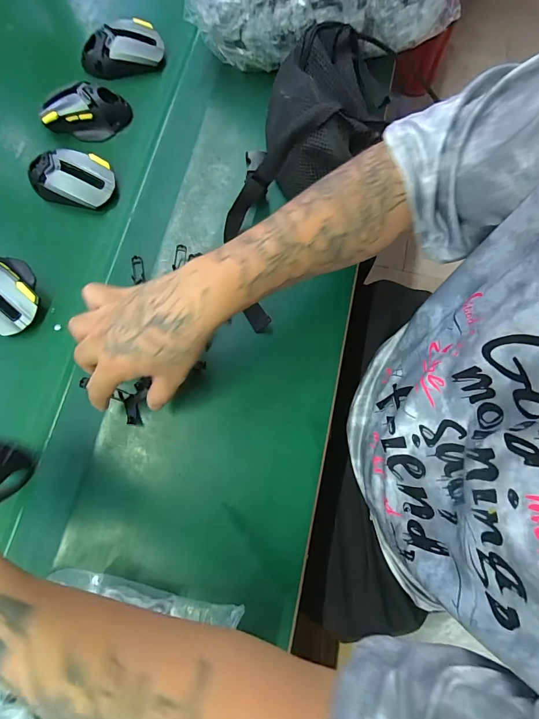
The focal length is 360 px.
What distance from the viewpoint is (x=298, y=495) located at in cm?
39.1

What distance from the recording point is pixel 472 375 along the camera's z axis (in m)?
0.28

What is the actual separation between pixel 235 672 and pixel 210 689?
23mm

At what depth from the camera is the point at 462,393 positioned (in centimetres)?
29.5

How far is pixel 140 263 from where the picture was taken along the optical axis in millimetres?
437

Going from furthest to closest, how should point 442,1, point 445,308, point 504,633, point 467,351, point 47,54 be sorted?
point 47,54
point 442,1
point 445,308
point 467,351
point 504,633

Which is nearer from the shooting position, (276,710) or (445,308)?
(276,710)

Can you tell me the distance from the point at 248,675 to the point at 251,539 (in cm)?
14.9

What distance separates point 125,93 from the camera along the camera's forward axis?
50.1 centimetres

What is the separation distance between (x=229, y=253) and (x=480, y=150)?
20.1 cm

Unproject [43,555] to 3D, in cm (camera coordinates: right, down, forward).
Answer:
(-22.5, 19.5, 35.4)

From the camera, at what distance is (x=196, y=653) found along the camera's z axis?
0.734 feet

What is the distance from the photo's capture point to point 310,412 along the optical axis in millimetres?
414

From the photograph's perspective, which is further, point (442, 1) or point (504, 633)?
point (442, 1)

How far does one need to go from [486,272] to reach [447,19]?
1.231ft

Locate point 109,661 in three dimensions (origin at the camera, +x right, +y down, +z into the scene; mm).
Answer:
(-90, 170, 200)

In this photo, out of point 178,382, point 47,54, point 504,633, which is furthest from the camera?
point 47,54

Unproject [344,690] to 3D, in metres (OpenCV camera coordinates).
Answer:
(0.047, 0.208, 0.224)

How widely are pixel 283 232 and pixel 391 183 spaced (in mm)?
100

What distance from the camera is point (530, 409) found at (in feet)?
0.77

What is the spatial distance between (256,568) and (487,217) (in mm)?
389

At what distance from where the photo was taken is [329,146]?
0.39 meters

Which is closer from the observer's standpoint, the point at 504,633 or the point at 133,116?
the point at 504,633
